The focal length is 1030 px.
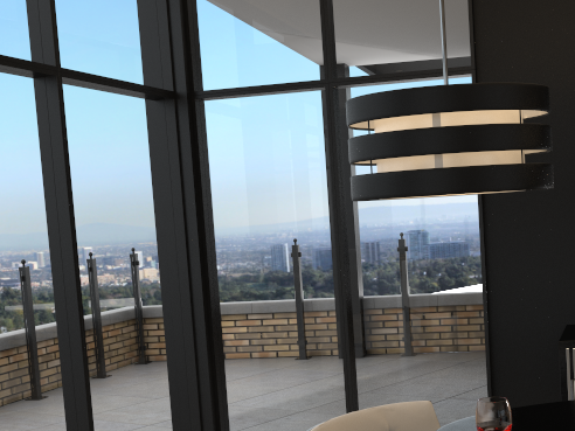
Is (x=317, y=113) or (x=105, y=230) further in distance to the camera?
(x=317, y=113)

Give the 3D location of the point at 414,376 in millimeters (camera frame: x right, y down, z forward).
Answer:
(650, 827, 5223)

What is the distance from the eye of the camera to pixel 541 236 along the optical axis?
501 cm

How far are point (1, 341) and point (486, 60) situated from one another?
2642 millimetres

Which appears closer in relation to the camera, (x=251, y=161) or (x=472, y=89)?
(x=472, y=89)

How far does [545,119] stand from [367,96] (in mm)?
2633

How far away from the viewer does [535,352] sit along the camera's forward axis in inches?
198

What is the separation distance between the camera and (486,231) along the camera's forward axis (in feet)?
16.7

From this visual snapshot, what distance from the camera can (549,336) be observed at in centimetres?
501

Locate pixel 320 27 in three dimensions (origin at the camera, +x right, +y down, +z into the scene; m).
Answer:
(0.17, -0.94, 5.34)

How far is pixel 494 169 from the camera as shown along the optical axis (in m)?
2.48

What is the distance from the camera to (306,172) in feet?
17.6

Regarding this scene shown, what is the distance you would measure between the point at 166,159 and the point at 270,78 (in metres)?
0.68

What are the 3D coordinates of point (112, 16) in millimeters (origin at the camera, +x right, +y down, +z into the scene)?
(-806, -916, 5014)

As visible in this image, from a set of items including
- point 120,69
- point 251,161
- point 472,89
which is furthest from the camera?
point 251,161

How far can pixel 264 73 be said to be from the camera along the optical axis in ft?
17.8

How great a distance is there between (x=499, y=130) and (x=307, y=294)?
118 inches

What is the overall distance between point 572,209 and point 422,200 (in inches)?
29.3

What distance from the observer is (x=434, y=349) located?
519 centimetres

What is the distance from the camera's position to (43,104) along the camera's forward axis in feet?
14.4

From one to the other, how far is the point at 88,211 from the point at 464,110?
2.55 m

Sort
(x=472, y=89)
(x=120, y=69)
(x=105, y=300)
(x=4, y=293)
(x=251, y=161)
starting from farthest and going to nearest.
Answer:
(x=251, y=161), (x=120, y=69), (x=105, y=300), (x=4, y=293), (x=472, y=89)
